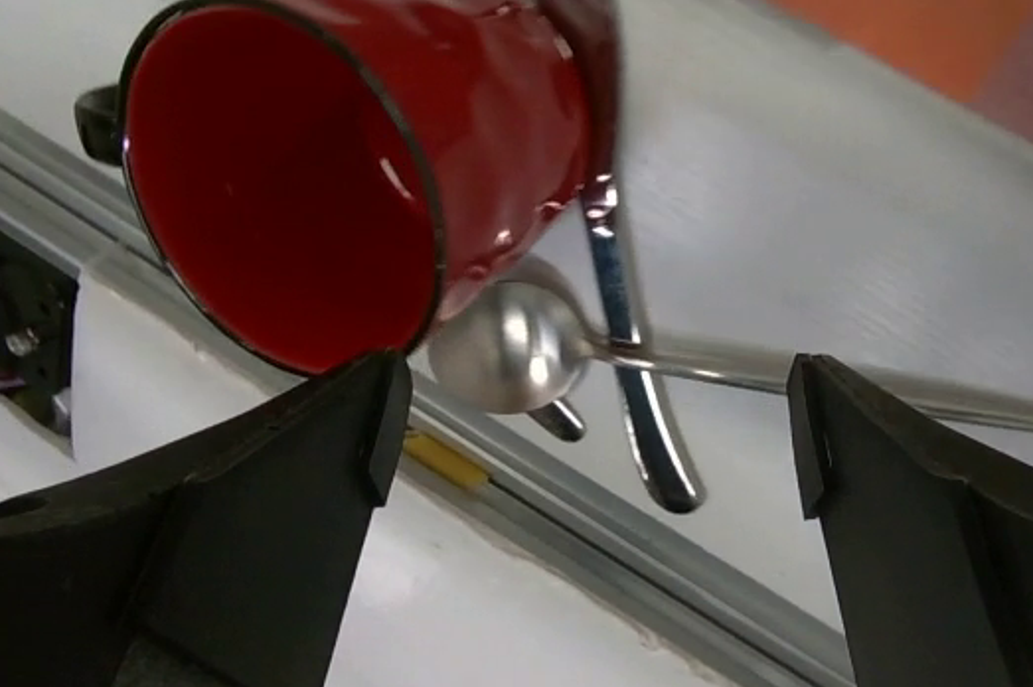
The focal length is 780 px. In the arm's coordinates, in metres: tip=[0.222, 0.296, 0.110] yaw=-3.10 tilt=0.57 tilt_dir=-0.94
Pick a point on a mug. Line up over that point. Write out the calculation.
Mug: pixel (342, 152)
Where the gripper would land: (714, 220)
Error right in the picture ≈ -0.106 m
Error up in the picture ≈ 0.018 m
Picture right, in the arm's axes = (cos(yaw), sin(yaw)) = (cos(-3.10), sin(-3.10)) = (-0.999, -0.042)
Picture up, in the arm's axes = (-sin(yaw), cos(yaw)) = (0.042, -0.999)
Move = error right × picture right + error up × picture up = -0.106 × (-0.999, -0.042) + 0.018 × (0.042, -0.999) = (0.107, -0.014) m
New position = tip + move = (0.222, 0.296) + (0.107, -0.014) = (0.329, 0.282) m
Distance to move = √(0.107² + (-0.014)²) = 0.108 m
Lined up to begin with (within 0.02 m)? 0.108 ≥ 0.02, so no
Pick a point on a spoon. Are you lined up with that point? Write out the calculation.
Spoon: pixel (514, 354)
Where the gripper would land: (714, 220)
Error right in the picture ≈ -0.061 m
Error up in the picture ≈ -0.050 m
Picture right, in the arm's axes = (cos(yaw), sin(yaw)) = (cos(-3.10), sin(-3.10)) = (-0.999, -0.042)
Picture up, in the arm's axes = (-sin(yaw), cos(yaw)) = (0.042, -0.999)
Move = error right × picture right + error up × picture up = -0.061 × (-0.999, -0.042) + (-0.050) × (0.042, -0.999) = (0.059, 0.053) m
New position = tip + move = (0.222, 0.296) + (0.059, 0.053) = (0.281, 0.349) m
Distance to move = √(0.059² + 0.053²) = 0.079 m
Lined up (within 0.02 m)? 0.079 ≥ 0.02, so no
